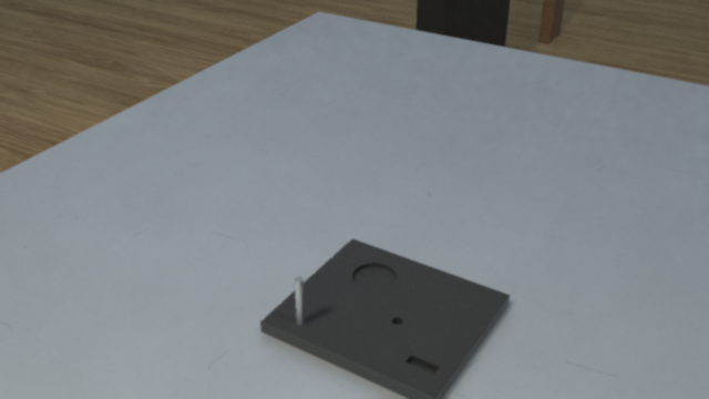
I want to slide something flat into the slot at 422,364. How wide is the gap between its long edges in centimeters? 0.7 centimetres
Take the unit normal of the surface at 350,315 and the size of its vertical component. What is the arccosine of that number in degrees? 0°
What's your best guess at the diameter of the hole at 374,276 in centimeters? 2.9 centimetres
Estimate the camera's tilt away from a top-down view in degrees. 58°
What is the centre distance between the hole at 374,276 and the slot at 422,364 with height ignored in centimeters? 8.5 centimetres
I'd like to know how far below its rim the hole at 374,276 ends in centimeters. 0.4 centimetres
